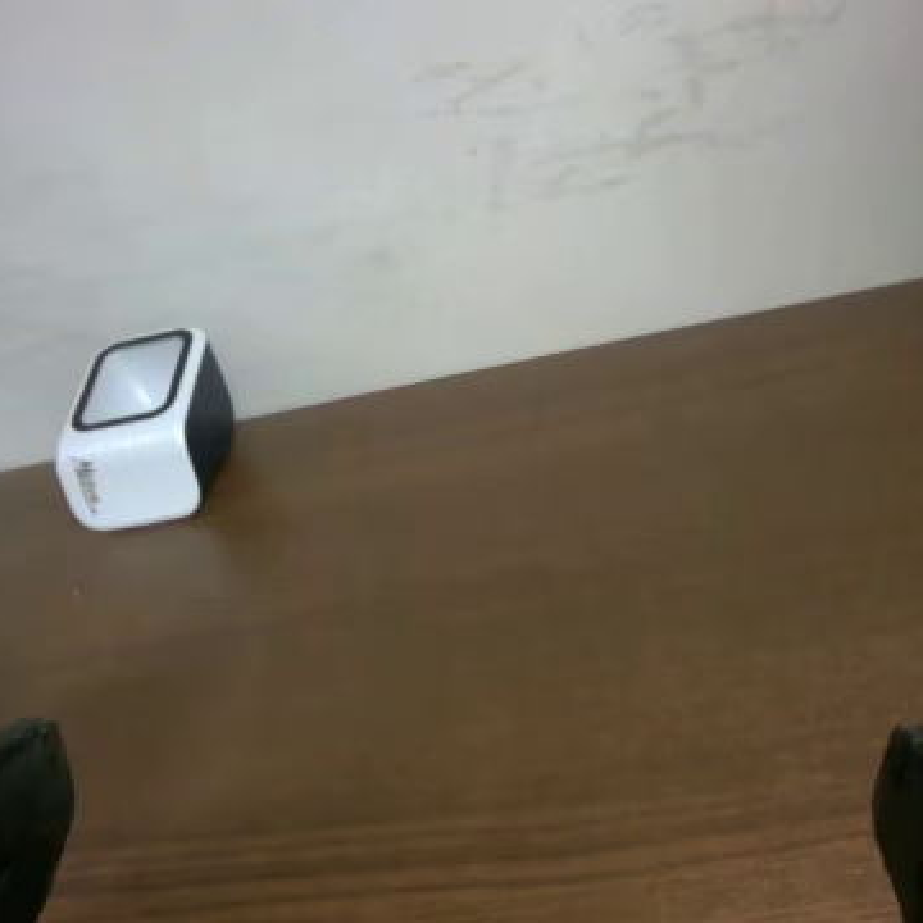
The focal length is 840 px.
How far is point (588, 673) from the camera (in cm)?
33.6
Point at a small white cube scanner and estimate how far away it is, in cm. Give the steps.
Position in the image: (144, 447)
Endpoints: (60, 447), (231, 413)
Size in the image = √((231 - 60)² + (447 - 413)²) = 174 px
Physical size ≈ 11.5 cm
Distance = focal length × physical size / size in the image = 840 × 11.5 / 174 = 55.5 cm
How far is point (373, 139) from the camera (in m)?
0.550
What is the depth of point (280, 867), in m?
0.290
